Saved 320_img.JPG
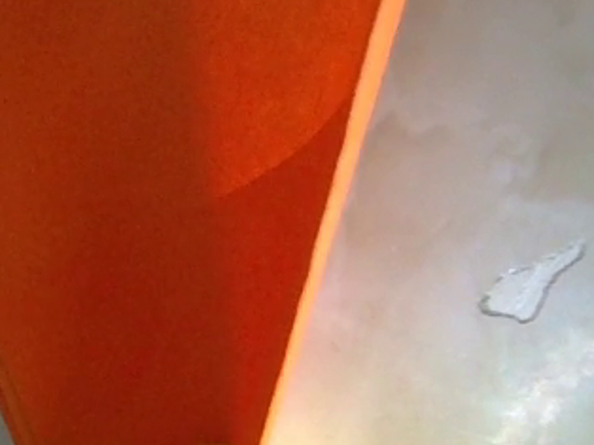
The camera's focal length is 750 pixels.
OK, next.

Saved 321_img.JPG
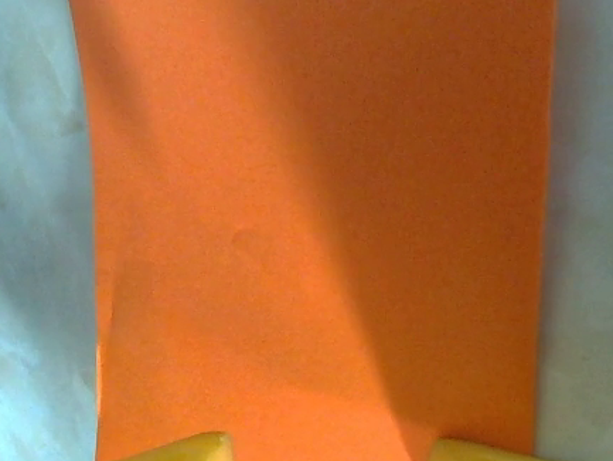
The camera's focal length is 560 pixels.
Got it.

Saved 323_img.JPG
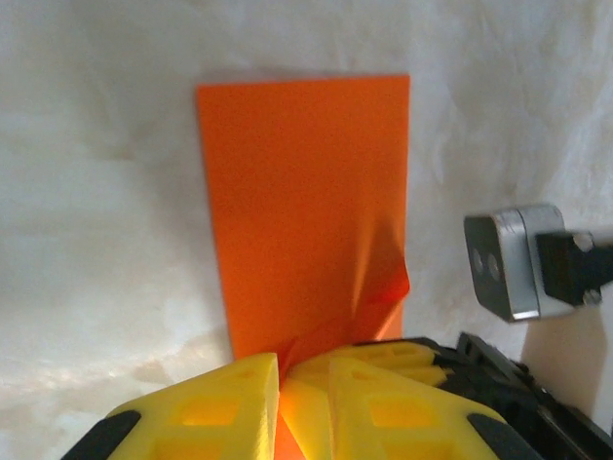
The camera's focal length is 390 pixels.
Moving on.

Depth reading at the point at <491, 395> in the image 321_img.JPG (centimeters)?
7.9
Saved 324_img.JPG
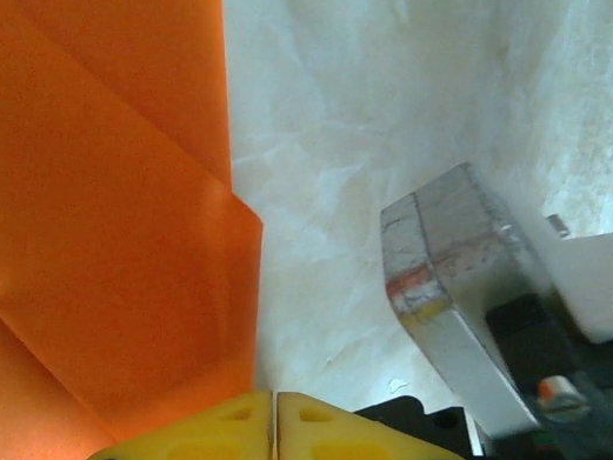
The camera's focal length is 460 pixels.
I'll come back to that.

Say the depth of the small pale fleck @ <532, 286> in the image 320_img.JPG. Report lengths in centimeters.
10.8
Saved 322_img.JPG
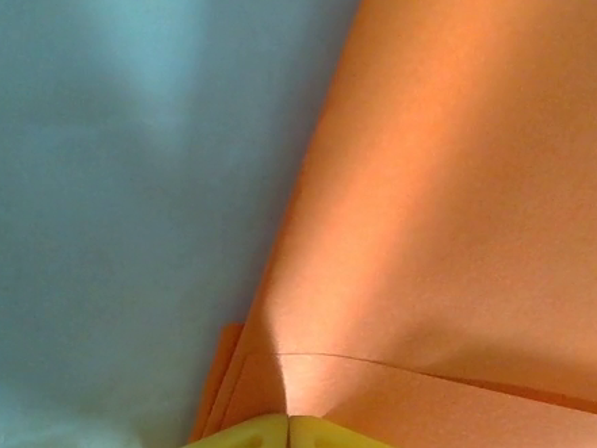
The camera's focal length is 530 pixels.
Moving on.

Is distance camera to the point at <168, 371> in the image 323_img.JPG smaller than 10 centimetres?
nope
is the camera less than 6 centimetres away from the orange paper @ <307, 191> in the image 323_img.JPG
nope
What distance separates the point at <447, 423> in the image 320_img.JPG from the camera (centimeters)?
10.3
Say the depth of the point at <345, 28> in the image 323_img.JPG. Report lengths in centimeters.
13.9
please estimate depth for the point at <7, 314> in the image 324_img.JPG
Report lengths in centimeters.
7.5
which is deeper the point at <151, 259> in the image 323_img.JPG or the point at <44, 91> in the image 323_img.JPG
point at <151, 259> in the image 323_img.JPG
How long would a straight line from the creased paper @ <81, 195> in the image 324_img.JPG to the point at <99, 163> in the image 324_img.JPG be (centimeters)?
0.7
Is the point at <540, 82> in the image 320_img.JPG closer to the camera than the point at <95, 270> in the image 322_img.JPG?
nope
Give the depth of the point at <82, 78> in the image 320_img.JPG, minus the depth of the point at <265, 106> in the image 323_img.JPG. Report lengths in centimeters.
-3.6
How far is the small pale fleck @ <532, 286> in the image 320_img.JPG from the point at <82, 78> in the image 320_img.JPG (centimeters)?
6.7
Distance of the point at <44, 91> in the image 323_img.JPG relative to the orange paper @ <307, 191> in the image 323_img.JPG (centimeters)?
8.6
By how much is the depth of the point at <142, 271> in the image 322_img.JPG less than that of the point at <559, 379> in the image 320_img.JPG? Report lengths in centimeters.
2.9
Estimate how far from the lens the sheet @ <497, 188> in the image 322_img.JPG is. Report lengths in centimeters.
9.5
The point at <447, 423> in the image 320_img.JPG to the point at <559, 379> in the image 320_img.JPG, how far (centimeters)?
1.7
